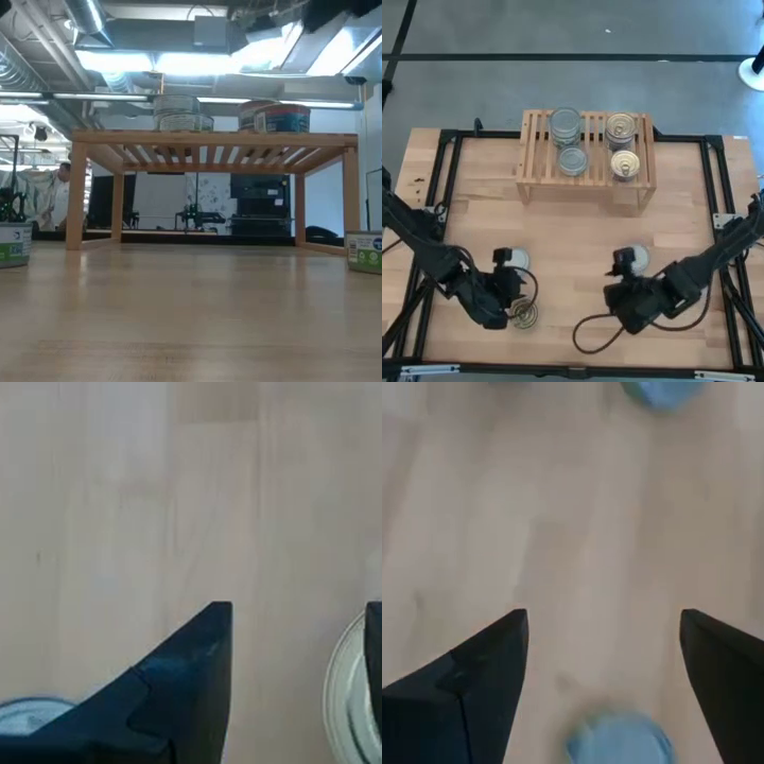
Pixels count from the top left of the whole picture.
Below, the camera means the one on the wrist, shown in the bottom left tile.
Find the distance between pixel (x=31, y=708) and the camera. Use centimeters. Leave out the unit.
24.2
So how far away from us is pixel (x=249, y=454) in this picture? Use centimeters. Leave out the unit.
26.3
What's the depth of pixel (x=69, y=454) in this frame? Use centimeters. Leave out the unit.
27.9
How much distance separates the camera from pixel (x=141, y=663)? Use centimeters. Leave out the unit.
7.8
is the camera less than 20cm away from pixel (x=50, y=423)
No
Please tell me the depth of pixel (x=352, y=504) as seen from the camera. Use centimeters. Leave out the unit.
24.7
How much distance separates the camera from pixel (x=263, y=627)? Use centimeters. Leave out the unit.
23.9
